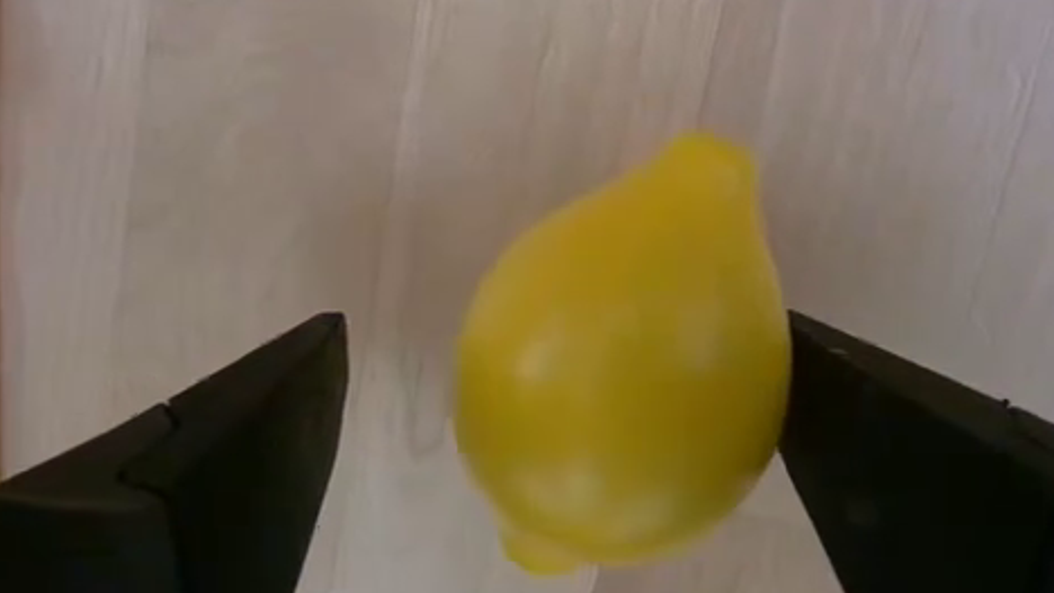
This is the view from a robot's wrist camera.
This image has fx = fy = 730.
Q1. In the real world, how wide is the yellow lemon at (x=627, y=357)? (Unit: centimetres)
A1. 4.5 centimeters

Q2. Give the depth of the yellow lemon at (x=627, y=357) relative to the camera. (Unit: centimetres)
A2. 9.0 centimeters

